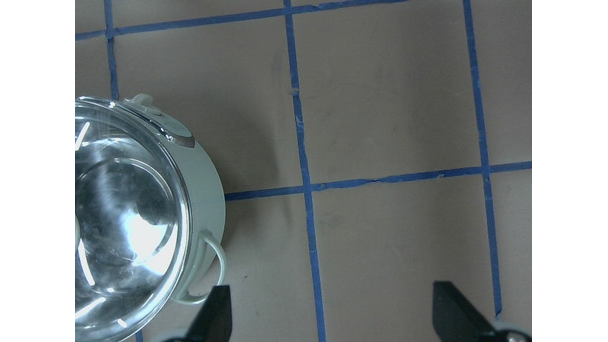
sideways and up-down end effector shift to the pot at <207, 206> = 12 cm left, 0 cm up.
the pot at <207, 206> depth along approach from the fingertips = 19 cm.
